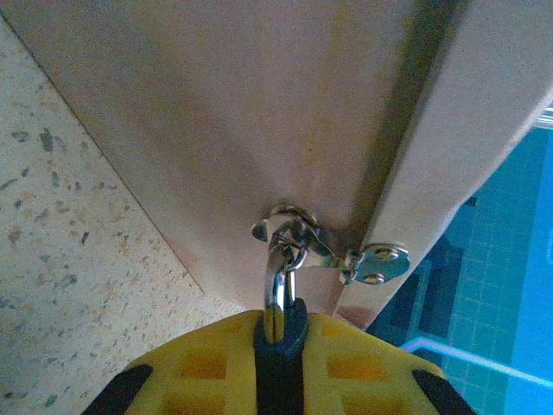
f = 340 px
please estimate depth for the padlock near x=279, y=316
2.9 inches
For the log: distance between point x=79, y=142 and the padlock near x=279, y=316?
2.5 inches
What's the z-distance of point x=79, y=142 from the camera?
3.2 inches
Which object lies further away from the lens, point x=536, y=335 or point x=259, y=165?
point x=536, y=335
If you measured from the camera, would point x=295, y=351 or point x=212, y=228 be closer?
point x=295, y=351
